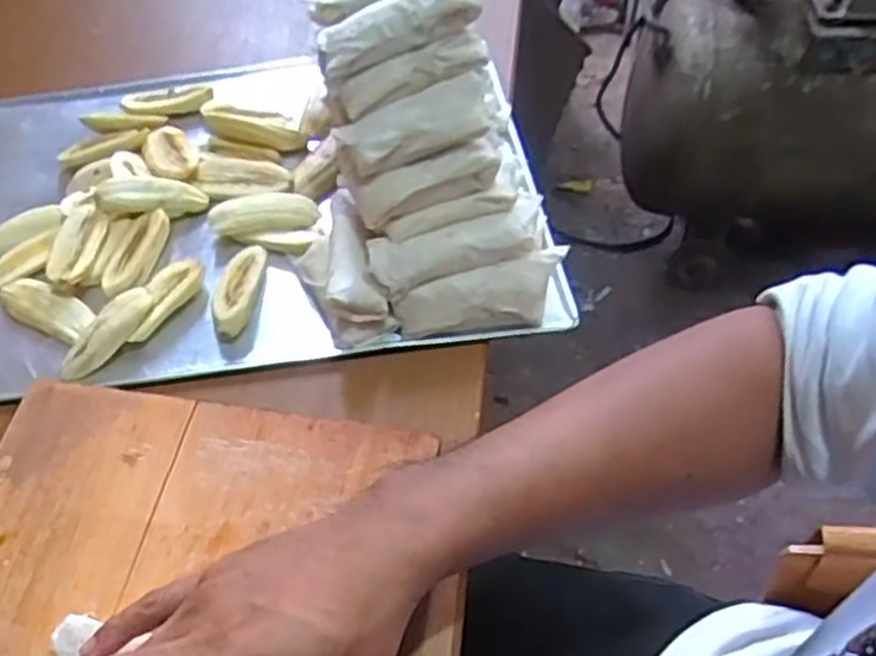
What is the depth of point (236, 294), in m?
0.531
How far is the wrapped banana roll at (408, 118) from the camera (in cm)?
47.4
